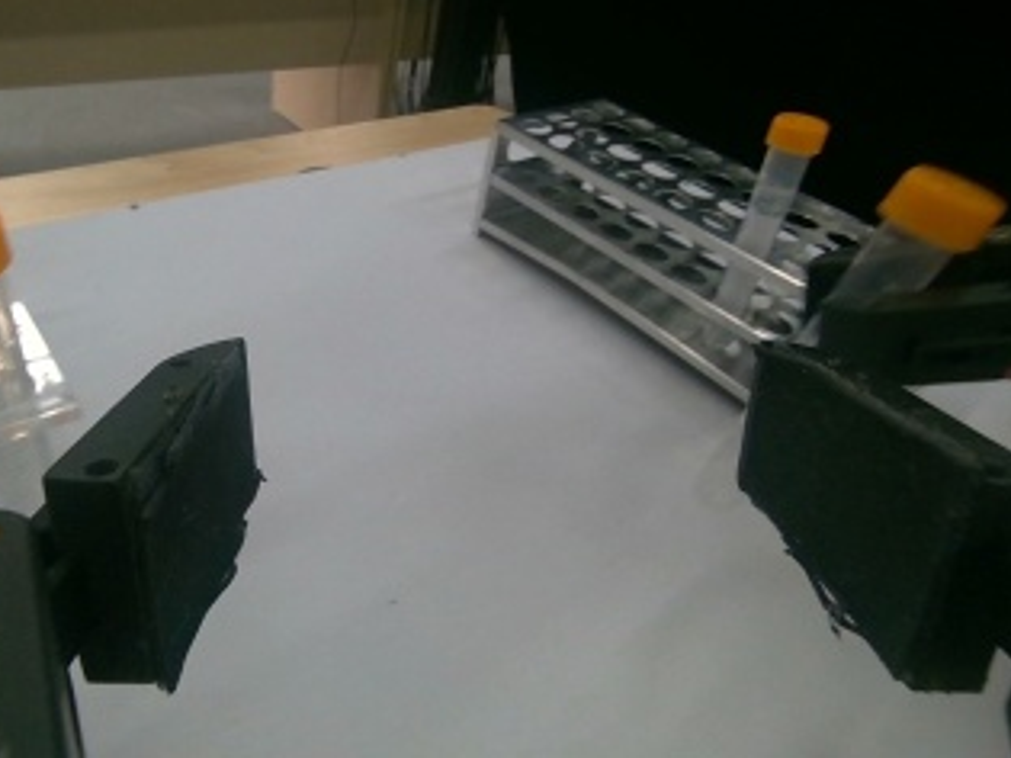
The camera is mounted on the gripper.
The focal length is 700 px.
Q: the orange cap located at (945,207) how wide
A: 2.1 centimeters.
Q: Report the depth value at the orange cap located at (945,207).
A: 15.1 centimeters.
